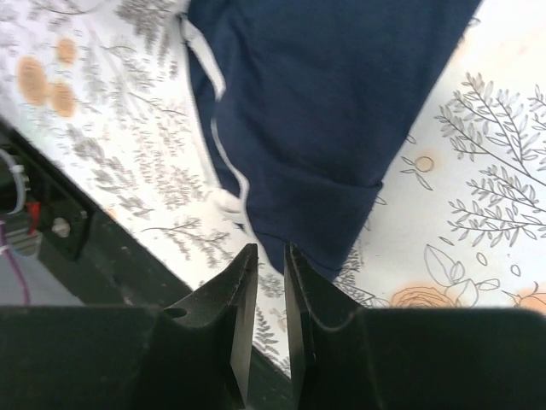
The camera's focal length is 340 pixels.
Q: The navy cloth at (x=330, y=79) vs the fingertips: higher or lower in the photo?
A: higher
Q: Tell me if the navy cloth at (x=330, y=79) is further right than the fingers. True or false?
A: true
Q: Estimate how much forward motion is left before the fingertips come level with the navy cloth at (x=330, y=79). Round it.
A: 0.07 meters
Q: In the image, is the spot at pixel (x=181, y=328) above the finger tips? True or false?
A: false
